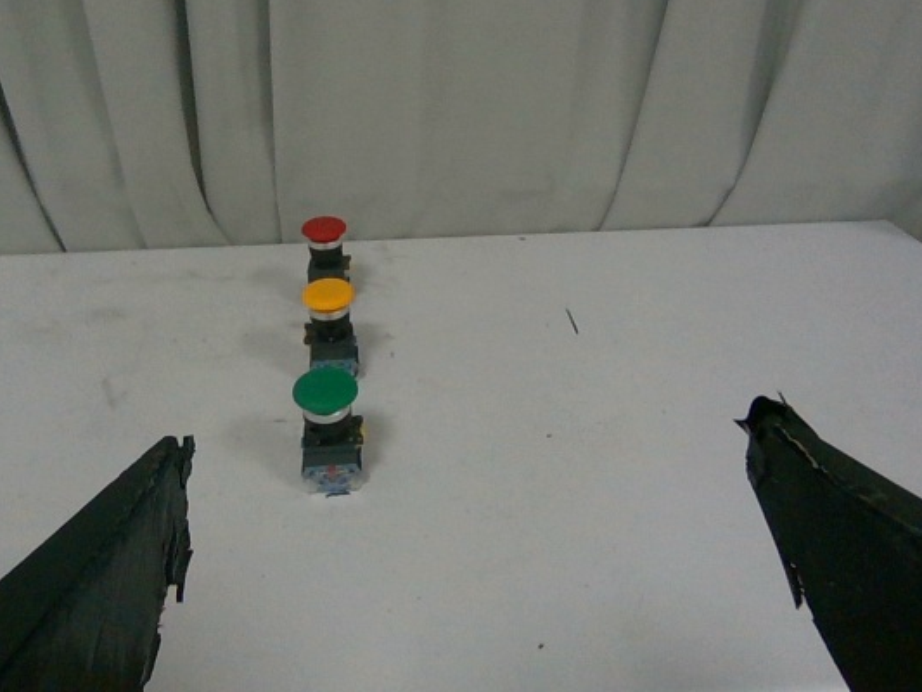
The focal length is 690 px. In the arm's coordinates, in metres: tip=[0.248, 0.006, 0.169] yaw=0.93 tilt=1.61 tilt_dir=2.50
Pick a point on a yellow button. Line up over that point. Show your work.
Yellow button: pixel (329, 322)
Spot straight below the gripper: below the image
Error right in the image ≈ -0.054 m
Error up in the image ≈ 0.347 m
Image right, in the arm's axes = (cos(yaw), sin(yaw)) = (cos(0.93), sin(0.93)) = (0.598, 0.802)
Image up, in the arm's axes = (-sin(yaw), cos(yaw)) = (-0.802, 0.598)
Move = error right × image right + error up × image up = -0.054 × (0.598, 0.802) + 0.347 × (-0.802, 0.598) = (-0.311, 0.164) m
New position = tip + move = (0.248, 0.006) + (-0.311, 0.164) = (-0.063, 0.170) m
Distance to move = √((-0.311)² + 0.164²) = 0.352 m
Lined up already (within 0.02 m)? 0.352 ≥ 0.02, so no
